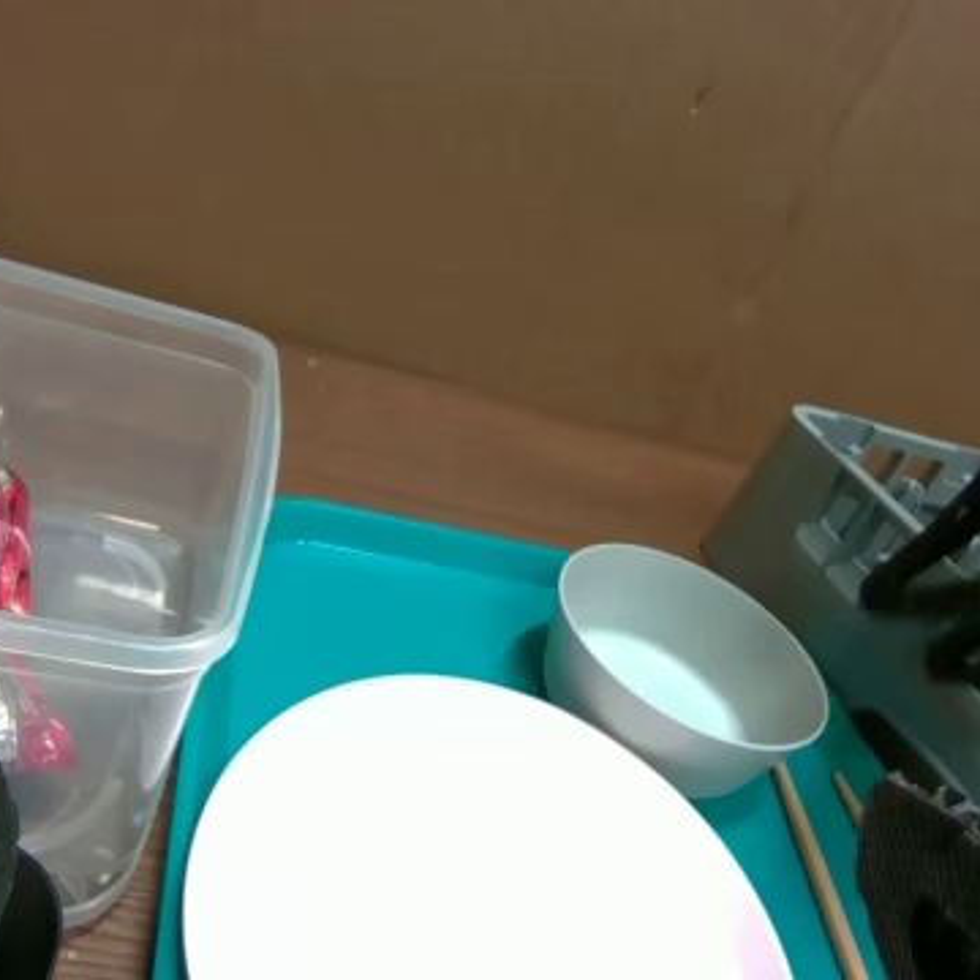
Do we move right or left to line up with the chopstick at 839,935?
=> Right
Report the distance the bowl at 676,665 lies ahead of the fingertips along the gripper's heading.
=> 26.4 centimeters
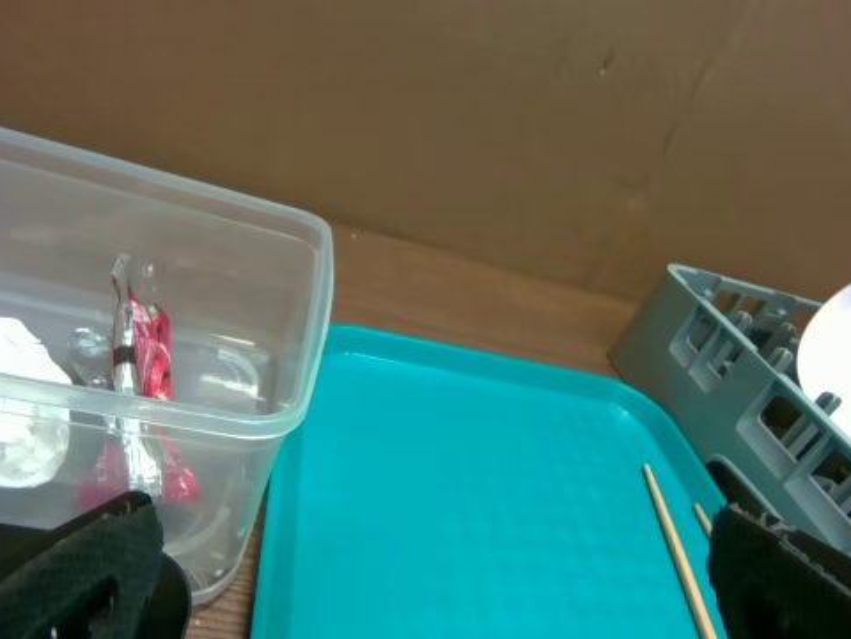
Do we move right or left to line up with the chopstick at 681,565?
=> Right
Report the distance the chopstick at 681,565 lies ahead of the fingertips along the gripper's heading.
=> 17.1 centimeters
